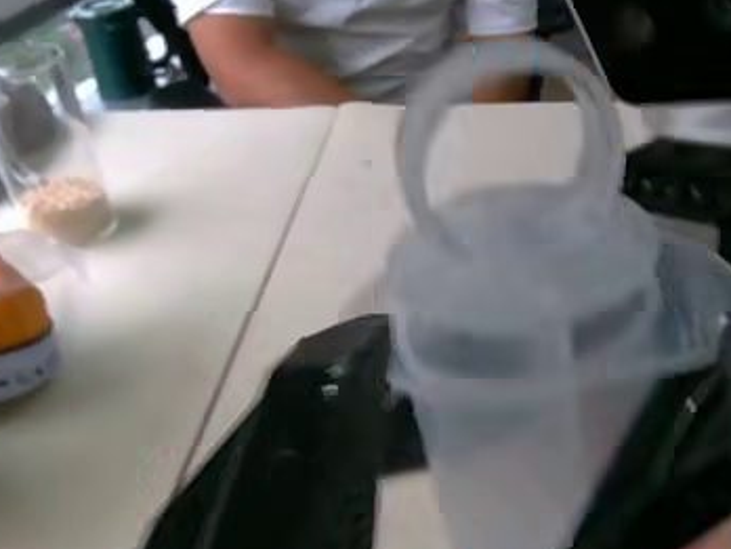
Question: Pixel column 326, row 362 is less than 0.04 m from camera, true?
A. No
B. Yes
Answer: A

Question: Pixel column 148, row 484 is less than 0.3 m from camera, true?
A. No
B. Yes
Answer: A

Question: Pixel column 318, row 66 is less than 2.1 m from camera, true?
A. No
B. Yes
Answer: B

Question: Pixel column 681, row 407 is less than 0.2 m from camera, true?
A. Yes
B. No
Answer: A

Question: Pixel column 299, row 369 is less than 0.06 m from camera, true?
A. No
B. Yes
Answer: A

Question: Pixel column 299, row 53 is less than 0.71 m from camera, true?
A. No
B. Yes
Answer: A

